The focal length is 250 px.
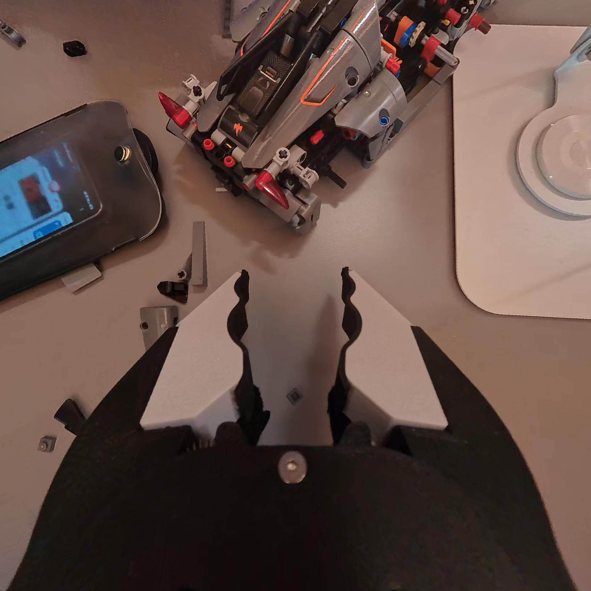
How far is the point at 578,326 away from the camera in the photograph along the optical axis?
171 millimetres

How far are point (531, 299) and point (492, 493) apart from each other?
17.7 cm

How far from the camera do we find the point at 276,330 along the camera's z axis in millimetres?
175

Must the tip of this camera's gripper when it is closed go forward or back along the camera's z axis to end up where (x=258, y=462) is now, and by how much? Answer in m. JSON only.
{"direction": "back", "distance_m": 0.103}

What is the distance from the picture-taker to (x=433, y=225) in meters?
0.181

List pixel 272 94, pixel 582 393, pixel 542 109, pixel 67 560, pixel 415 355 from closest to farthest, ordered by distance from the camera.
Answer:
pixel 67 560
pixel 415 355
pixel 272 94
pixel 582 393
pixel 542 109

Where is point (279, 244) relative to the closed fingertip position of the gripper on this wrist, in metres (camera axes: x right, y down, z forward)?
(-0.013, -0.022, 0.029)

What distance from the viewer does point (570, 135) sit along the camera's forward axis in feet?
0.573

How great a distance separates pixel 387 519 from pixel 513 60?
305mm

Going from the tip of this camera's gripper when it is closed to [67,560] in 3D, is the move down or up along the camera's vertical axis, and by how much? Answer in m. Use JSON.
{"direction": "down", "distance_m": 0.057}

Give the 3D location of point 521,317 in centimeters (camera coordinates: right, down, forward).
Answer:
(15.7, 1.5, 17.2)

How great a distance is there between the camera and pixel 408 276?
17.7 centimetres

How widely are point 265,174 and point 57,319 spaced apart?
17.9 cm

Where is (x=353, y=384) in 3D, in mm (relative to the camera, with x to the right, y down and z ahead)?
(16, 25, 70)

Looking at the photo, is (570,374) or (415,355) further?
(570,374)

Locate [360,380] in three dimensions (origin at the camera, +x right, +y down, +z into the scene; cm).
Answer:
(1.9, 2.5, 7.2)

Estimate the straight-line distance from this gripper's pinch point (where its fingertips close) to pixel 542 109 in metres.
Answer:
0.226

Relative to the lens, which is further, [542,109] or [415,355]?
[542,109]

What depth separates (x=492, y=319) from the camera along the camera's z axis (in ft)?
0.567

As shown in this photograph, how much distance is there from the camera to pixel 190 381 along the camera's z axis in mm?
71

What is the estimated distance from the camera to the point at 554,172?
172mm

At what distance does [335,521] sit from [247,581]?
1.6 centimetres

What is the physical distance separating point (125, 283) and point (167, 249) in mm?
38

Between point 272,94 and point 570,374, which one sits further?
point 570,374

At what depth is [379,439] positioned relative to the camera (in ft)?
0.219

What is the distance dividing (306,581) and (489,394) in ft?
0.607

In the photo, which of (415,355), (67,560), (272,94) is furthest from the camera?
(272,94)
